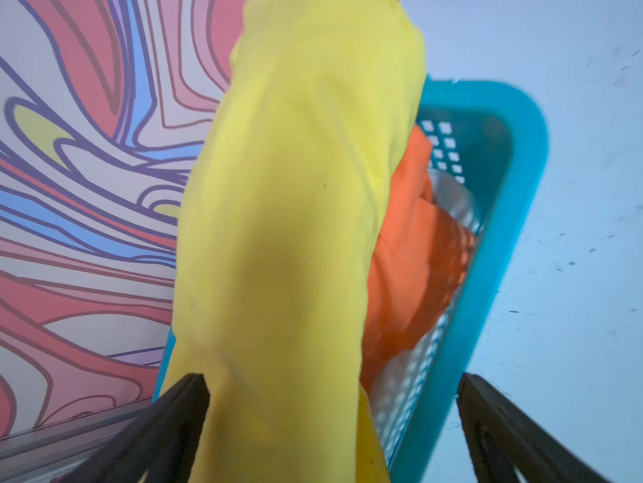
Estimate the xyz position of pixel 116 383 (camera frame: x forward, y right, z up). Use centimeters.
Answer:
(34.2, -25.2, -16.4)

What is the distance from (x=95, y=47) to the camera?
20.4 centimetres

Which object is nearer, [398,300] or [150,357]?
[398,300]

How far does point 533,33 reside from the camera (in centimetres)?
20.5

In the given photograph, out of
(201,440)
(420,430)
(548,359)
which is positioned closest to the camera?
(201,440)

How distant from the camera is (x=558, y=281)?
0.179 metres

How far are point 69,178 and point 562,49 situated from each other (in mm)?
400

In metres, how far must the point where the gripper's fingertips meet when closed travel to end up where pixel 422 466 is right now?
0.072

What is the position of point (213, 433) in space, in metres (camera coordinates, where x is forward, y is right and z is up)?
(0.093, -0.037, -0.061)

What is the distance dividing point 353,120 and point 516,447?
0.347ft

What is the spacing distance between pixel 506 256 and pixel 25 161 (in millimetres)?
327

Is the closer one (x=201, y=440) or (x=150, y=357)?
(x=201, y=440)

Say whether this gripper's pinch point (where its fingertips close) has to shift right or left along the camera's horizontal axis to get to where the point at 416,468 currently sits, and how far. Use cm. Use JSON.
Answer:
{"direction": "right", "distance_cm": 4.2}

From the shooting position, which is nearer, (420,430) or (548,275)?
(420,430)

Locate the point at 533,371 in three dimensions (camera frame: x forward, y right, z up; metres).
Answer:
(0.182, 0.146, -0.083)

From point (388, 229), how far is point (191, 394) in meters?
0.112

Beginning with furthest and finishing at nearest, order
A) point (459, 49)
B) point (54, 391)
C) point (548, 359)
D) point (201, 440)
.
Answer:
point (54, 391) → point (459, 49) → point (548, 359) → point (201, 440)

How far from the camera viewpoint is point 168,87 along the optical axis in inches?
9.42

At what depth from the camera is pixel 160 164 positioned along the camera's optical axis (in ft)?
0.862

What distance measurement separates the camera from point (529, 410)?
182mm

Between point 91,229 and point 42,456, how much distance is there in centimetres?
24.1

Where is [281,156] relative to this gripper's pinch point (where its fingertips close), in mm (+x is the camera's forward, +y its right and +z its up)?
(2, -17, 78)

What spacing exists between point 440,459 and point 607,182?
222 millimetres

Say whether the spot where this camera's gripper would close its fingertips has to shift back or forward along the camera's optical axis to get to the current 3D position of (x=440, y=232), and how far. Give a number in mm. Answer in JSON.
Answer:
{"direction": "forward", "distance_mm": 58}

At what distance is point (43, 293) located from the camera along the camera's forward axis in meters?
0.256

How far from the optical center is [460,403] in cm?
9.5

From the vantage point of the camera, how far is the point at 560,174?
0.185 metres
